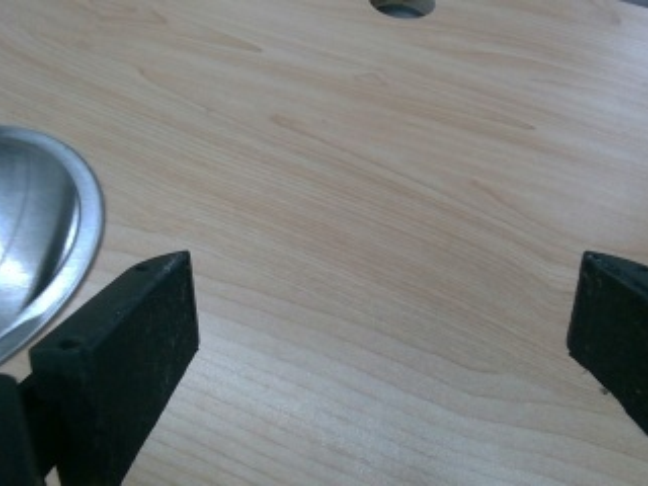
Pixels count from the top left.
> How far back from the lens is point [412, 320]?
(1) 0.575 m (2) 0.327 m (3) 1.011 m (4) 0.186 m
(4)
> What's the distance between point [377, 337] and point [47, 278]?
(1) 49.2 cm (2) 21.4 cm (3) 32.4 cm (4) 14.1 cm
(4)
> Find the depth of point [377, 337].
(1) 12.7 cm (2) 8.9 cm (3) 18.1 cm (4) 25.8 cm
(3)
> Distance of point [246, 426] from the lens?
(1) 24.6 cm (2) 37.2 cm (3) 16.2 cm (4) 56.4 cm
(3)
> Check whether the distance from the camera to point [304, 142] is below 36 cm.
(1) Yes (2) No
(1)
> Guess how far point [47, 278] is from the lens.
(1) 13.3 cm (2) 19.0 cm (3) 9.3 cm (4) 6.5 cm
(2)
